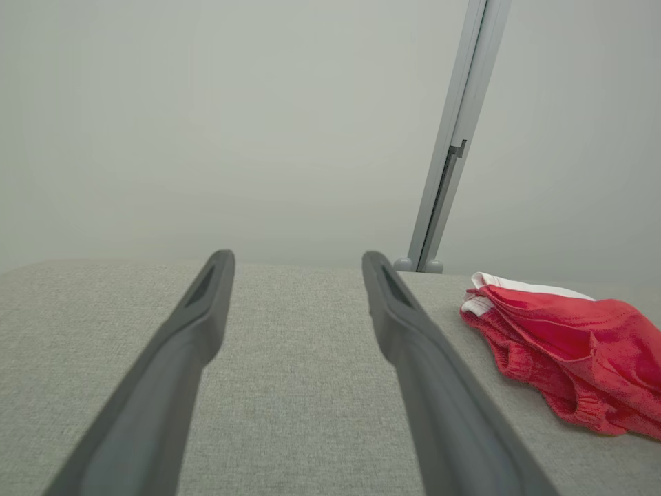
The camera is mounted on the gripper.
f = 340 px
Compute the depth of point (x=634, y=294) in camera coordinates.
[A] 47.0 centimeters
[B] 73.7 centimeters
A
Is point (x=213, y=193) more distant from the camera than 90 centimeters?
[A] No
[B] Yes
A
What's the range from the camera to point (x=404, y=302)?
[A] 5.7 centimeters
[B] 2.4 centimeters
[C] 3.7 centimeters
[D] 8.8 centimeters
D
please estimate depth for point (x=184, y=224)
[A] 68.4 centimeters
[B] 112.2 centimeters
A
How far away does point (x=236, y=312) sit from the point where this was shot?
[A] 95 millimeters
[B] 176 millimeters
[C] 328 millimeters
C
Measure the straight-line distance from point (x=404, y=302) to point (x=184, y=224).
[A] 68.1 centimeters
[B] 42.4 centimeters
A
